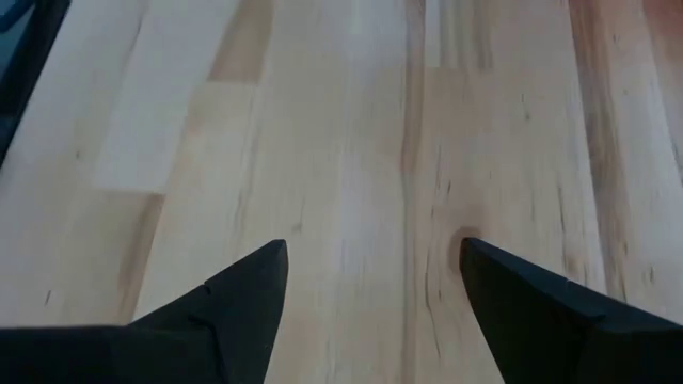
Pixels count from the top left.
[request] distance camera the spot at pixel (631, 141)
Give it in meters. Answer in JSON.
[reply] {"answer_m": 0.183}
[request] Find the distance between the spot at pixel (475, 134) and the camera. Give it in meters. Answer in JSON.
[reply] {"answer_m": 0.186}
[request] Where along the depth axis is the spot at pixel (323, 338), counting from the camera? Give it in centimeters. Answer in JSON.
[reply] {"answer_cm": 15.7}
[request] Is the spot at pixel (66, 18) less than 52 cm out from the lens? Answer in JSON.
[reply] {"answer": true}
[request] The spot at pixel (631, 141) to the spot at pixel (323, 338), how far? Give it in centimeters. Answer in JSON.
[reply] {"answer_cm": 18.9}
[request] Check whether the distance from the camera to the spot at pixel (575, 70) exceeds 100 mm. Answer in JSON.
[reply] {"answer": true}
